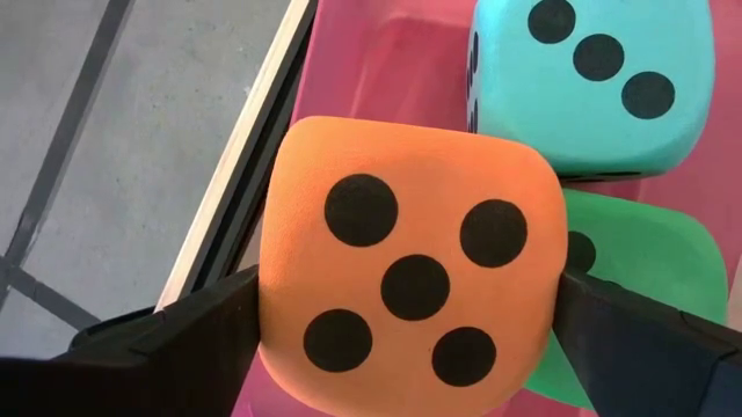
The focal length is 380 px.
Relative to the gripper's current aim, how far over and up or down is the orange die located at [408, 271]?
Left by 0.1 cm; up by 0.9 cm.

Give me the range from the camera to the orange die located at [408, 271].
9.4 cm.

